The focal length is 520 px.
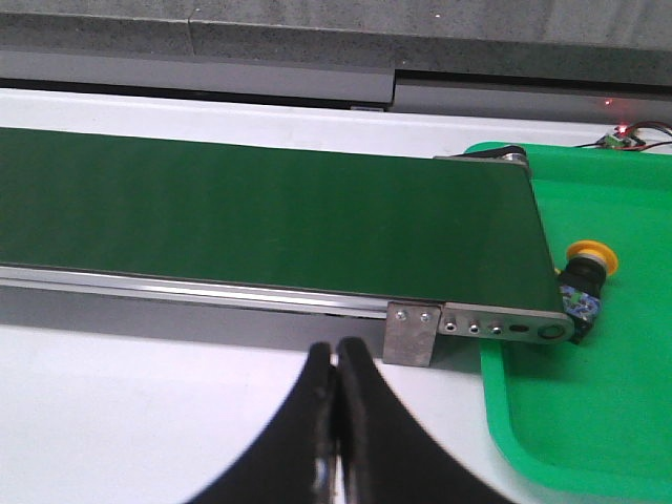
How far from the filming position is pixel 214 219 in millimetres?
372

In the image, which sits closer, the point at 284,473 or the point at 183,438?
the point at 284,473

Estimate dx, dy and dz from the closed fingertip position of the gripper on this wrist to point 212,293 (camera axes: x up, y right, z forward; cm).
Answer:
(-0.3, -8.1, 22.1)

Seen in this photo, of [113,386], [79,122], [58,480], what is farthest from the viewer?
[79,122]

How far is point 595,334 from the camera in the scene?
0.389 metres

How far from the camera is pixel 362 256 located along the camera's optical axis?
13.74 inches

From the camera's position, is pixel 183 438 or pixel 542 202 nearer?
pixel 183 438

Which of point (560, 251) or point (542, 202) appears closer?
point (560, 251)

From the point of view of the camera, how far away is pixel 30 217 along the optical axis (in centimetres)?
37.1

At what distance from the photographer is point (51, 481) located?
12.21 inches

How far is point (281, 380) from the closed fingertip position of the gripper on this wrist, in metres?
0.257

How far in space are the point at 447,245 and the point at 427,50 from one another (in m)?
0.269

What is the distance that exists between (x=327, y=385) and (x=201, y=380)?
0.964ft

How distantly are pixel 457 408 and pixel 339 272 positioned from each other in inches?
4.80

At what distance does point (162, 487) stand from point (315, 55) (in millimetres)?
428

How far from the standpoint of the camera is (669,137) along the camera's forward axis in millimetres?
569

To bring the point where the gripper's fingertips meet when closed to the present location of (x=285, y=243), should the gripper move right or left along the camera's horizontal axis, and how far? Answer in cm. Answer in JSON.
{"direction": "left", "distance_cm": 3.6}

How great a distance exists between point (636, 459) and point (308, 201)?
273mm

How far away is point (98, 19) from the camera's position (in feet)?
1.786

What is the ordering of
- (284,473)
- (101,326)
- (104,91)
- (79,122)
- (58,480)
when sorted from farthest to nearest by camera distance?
(104,91) → (79,122) → (101,326) → (58,480) → (284,473)

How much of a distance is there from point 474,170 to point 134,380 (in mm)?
298

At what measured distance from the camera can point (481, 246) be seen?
358mm

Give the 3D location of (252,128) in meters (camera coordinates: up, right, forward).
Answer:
(0.123, -0.089, 0.572)

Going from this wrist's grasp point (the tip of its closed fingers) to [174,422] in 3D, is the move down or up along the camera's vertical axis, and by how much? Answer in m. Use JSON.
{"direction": "down", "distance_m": 0.087}

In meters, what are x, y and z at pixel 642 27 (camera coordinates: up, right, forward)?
(0.224, 0.327, 0.551)

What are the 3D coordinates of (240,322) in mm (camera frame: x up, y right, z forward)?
(-64, -70, 396)

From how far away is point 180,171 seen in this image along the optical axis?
408mm
